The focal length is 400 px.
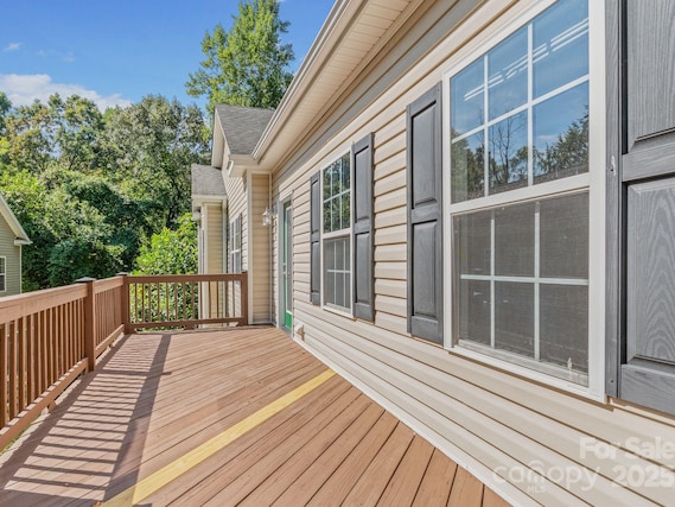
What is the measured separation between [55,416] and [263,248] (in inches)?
169

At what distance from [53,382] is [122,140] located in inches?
932

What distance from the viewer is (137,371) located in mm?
3975

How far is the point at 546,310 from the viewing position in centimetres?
165

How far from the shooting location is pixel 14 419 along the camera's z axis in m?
2.32

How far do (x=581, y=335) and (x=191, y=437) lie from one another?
2210mm

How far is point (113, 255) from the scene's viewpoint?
1831 centimetres

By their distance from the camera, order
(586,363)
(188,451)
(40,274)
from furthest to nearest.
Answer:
1. (40,274)
2. (188,451)
3. (586,363)

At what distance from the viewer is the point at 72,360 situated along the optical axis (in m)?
3.51

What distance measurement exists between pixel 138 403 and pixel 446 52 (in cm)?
328

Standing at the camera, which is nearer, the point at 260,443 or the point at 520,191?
the point at 520,191

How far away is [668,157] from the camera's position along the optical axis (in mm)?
1246

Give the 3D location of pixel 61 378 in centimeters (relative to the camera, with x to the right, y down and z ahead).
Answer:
(-224, 101, 313)

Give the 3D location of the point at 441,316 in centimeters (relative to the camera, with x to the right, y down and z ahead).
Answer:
(58, 35, 224)

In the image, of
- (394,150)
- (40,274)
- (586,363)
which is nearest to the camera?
(586,363)

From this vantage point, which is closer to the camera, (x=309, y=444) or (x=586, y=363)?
(x=586, y=363)

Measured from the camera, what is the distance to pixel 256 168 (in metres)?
6.72

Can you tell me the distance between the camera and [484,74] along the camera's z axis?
1.99 m

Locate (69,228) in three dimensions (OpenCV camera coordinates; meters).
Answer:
(-12.07, -1.12, 17.43)

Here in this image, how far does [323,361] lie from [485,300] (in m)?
2.59

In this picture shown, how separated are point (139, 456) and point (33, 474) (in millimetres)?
496

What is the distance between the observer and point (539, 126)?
1.69 meters

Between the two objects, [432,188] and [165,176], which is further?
[165,176]
